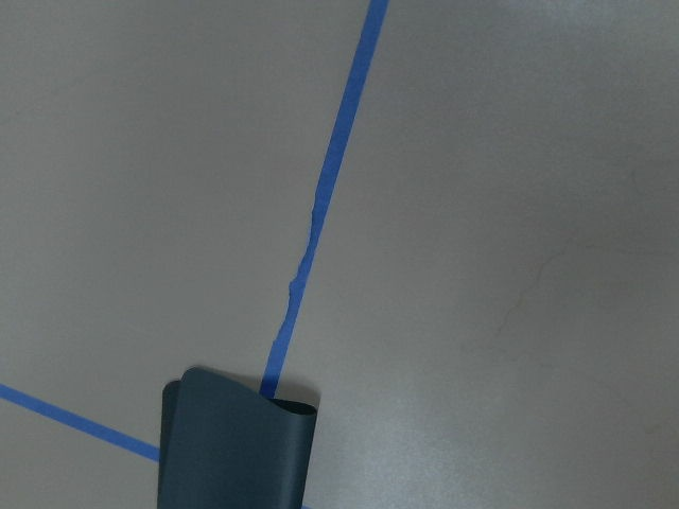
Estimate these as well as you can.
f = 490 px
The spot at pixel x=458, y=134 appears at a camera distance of 10.5 inches.
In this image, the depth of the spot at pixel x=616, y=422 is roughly 10.6 inches.
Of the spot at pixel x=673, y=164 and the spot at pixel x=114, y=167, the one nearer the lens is the spot at pixel x=673, y=164.
